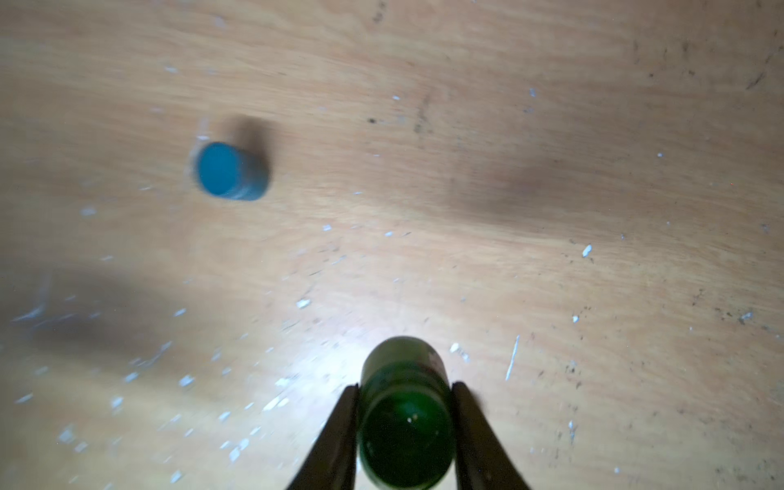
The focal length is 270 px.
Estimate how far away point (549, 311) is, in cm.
19.4
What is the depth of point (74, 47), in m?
0.21
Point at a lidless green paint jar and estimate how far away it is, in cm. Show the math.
Location: (406, 429)
Endpoints: (359, 413), (451, 413)
Apparent size = 451 − 359 = 92 px
Physical size ≈ 2.6 cm
Depth = focal length × physical size ÷ apparent size = 270 × 2.6 ÷ 92 = 7.6 cm
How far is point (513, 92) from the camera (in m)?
0.19
